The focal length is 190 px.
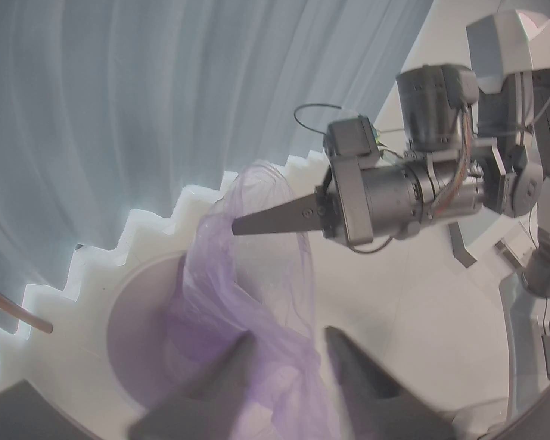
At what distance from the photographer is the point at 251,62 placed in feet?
1.491

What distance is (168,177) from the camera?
46.3 cm

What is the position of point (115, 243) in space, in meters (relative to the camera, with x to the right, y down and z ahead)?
(-0.421, 0.057, 0.424)

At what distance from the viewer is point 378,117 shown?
1720 millimetres

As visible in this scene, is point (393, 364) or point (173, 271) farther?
point (393, 364)

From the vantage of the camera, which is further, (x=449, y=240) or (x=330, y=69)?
(x=449, y=240)

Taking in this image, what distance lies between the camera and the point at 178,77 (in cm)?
35.8

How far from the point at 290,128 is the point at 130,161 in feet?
2.084

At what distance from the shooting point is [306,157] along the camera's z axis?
1141 millimetres

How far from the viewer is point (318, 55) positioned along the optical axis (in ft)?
1.923

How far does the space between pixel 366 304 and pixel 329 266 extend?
181 millimetres

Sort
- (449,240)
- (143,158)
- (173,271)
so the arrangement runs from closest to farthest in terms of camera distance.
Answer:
(173,271)
(143,158)
(449,240)

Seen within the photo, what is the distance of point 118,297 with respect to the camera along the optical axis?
200mm

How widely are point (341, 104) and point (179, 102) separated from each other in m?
0.941

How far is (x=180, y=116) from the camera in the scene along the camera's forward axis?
0.436m

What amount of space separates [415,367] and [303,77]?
1.078 meters

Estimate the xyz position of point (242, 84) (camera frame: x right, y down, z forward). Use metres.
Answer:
(-0.098, -0.394, 0.494)

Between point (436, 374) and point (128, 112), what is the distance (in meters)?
1.141

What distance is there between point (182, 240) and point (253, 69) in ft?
1.790

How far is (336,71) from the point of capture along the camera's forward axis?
0.733m

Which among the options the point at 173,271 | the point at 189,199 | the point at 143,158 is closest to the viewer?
the point at 173,271

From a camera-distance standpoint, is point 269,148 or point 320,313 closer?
point 320,313

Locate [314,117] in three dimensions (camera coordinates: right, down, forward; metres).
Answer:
(0.192, -0.511, 0.884)
